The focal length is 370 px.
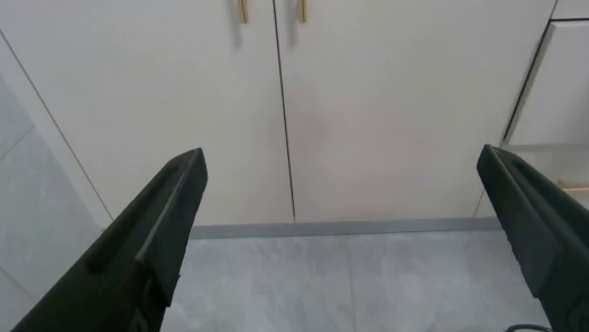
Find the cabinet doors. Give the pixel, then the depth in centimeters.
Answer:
[408,83], 59.1 centimeters

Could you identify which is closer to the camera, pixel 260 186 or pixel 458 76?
pixel 458 76

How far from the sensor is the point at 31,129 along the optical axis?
0.64 m

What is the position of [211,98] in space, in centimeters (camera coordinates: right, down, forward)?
(-13.7, -11.3, 61.6)

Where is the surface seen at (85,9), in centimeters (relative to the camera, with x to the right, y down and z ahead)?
(-28.7, -21.6, 52.0)

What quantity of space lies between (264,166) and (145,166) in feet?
0.75

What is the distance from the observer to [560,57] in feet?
1.83

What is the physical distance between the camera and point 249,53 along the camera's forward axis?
56.2 centimetres

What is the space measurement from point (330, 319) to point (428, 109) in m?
0.49

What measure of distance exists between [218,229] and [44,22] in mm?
558

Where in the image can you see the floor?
(331,295)

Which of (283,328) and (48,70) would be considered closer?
(48,70)

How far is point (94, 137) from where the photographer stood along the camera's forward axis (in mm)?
669

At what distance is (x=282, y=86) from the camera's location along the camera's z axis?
1.973 feet

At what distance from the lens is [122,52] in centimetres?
56.2

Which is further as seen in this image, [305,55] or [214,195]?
[214,195]

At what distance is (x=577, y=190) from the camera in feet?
2.48

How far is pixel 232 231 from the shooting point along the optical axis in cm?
93.5

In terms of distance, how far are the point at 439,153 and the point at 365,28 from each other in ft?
0.98
